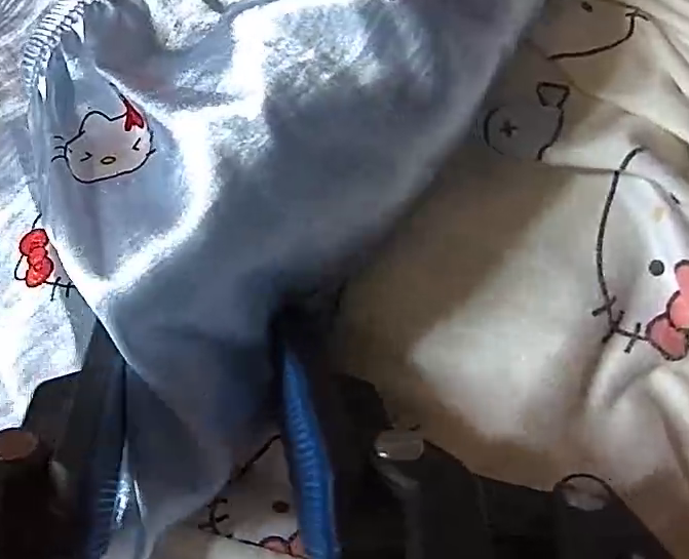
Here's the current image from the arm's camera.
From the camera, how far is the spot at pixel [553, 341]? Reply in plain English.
The scene depth at the spot at pixel [553, 341] is 11.3 centimeters.
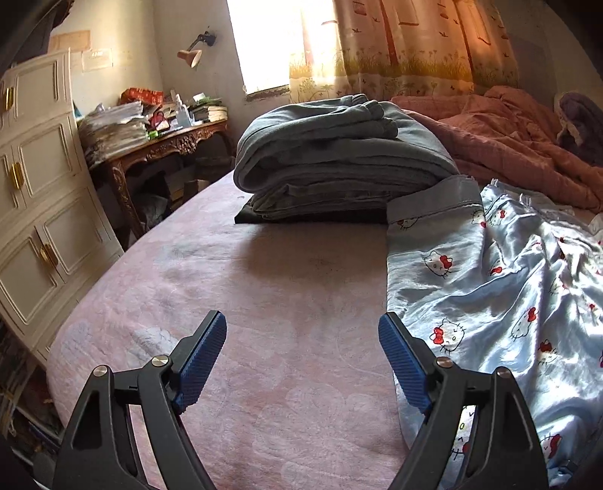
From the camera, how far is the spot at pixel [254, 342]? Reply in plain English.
The scene depth at the spot at pixel [254, 342] is 16.8 centimeters.
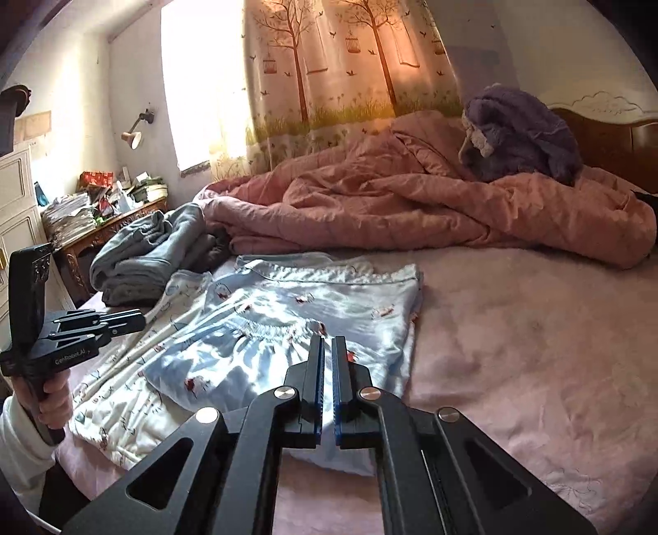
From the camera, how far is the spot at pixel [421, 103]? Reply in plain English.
The scene depth at the spot at pixel [421, 103] is 105.8 centimeters.
